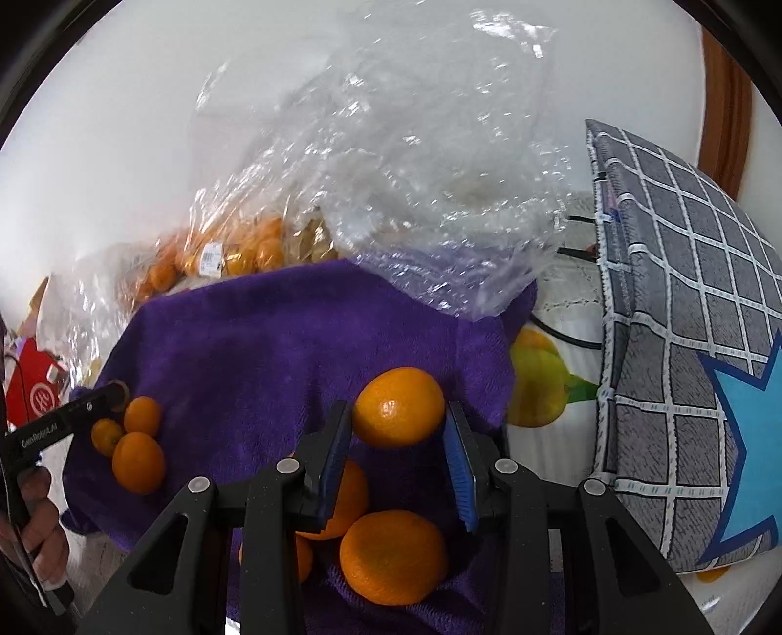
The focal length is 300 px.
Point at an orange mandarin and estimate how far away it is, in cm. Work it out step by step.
Location: (399, 408)
Edges: (353, 411), (445, 404)
Size in the image = √((445 − 353)² + (411 − 404)²) = 92 px
True size ≈ 3.5 cm
Distance from the camera = focal length × true size / size in the image = 300 × 3.5 / 92 = 11.4 cm
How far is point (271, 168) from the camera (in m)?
0.27
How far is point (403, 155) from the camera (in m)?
0.19
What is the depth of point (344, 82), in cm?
20.9
